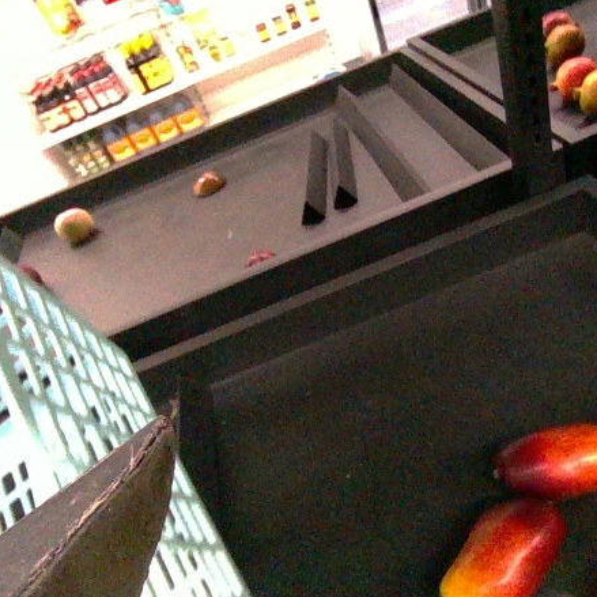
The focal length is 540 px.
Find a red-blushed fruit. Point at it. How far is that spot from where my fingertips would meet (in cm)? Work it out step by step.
Where the fingertips would meet: at (399, 441), depth ≈ 10.0 cm
Red-blushed fruit: at (509, 554), depth ≈ 42.9 cm
Ahead = object depth - fingertip depth = 42.9 - 10.0 = 32.9 cm
Right of the fingertips ≈ 11.4 cm
Down from the fingertips ≈ 16.4 cm
Straight-line distance = sqrt(ahead^2 + right^2 + down^2) = sqrt(32.9^2 + 11.4^2 + 16.4^2) = 38.5 cm
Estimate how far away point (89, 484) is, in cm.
7.8
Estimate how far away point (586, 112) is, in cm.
92.2
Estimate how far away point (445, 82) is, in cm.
107.0
